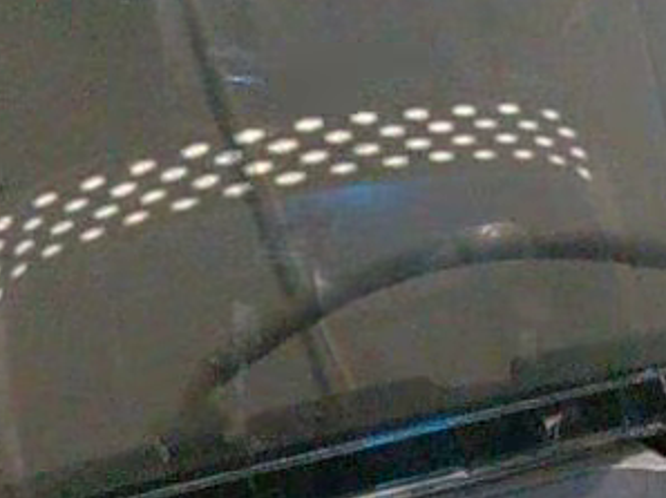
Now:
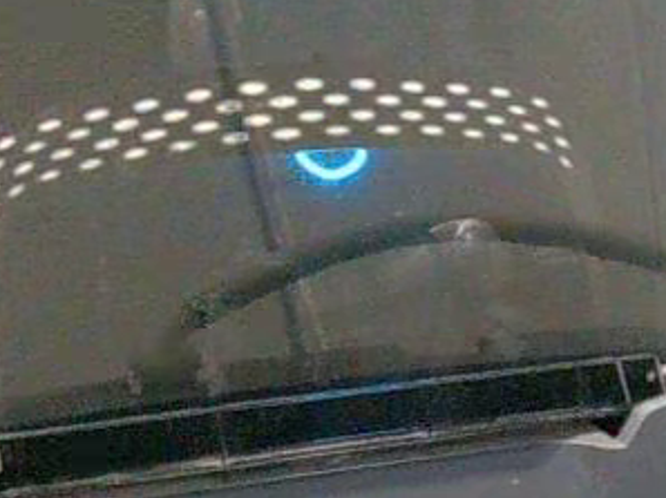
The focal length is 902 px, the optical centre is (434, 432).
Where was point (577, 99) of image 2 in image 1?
[590, 107]
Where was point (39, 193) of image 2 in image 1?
[42, 269]
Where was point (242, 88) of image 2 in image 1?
[240, 137]
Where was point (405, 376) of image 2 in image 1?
[440, 414]
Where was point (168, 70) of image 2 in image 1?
[162, 128]
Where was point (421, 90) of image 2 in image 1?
[426, 116]
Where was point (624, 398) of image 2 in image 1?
out of view
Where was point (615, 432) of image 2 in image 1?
out of view
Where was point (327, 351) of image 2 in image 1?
[357, 395]
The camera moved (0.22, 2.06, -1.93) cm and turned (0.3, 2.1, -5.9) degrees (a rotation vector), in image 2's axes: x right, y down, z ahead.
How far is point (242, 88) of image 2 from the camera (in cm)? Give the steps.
Same point in image 1: (240, 137)
Lens distortion: small
Corrected for the turn = (240, 137) rotated by (-0.3, -2.1, 5.9) degrees = (237, 120)
Parallax in y = 120 − 88 = 32 px
Pixels from centre = 120 − 432 = -312 px
Depth = (focal length × move down − pixels from centre × move ahead) ÷ parallax = (902 × 2.06 − (-312) × (-1.93)) ÷ 32 = (1858.12 − 602.16) ÷ 32 = 1255.96 ÷ 32 = 39.2 cm
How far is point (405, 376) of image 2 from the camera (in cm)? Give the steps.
Same point in image 1: (440, 414)
Lens distortion: small
Corrected for the turn = (440, 414) rotated by (-0.3, -2.1, 5.9) degrees = (409, 418)
Parallax in y = 418 − 376 = 42 px
Pixels from centre = 418 − 432 = -14 px
Depth = (focal length × move down − pixels from centre × move ahead) ÷ parallax = (902 × 2.06 − (-14) × (-1.93)) ÷ 42 = (1858.12 − 27.02) ÷ 42 = 1831.1 ÷ 42 = 43.6 cm
